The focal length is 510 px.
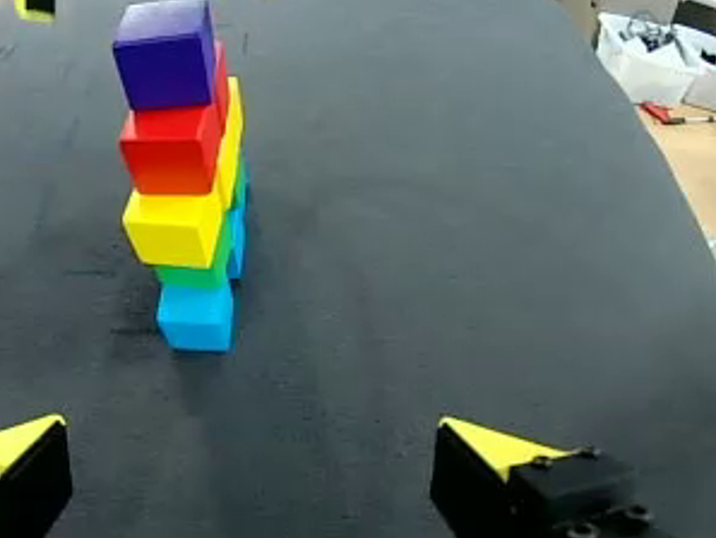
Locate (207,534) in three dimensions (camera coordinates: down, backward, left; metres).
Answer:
(0.118, -0.193, 0.060)

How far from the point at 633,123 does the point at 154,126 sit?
1.269ft

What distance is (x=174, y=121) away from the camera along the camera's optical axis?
0.539 feet

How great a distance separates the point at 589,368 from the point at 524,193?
12.3 centimetres

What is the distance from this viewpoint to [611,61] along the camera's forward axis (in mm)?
1642

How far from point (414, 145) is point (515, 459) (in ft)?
0.907

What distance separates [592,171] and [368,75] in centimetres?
18.7

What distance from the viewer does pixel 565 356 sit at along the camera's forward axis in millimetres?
256

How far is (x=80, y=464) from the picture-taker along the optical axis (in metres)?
0.202

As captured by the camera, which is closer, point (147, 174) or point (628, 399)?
point (147, 174)

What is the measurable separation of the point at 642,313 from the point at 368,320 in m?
0.171

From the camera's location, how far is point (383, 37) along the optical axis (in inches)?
16.35

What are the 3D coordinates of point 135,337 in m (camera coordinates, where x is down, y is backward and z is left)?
(0.037, -0.243, 0.114)

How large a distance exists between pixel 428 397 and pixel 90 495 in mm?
168

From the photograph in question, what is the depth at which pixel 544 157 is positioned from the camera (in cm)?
34.2

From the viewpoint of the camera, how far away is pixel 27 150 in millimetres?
315

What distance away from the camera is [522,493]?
0.078 meters

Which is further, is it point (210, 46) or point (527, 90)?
point (527, 90)

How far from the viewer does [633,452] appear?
0.227 meters

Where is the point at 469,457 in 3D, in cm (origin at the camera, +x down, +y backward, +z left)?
(3.7, -9.4, -2.3)

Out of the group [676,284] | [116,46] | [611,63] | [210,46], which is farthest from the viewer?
[611,63]

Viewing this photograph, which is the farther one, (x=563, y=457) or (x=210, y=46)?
(x=210, y=46)

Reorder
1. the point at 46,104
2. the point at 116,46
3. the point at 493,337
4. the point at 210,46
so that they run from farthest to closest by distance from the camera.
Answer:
the point at 46,104, the point at 493,337, the point at 210,46, the point at 116,46
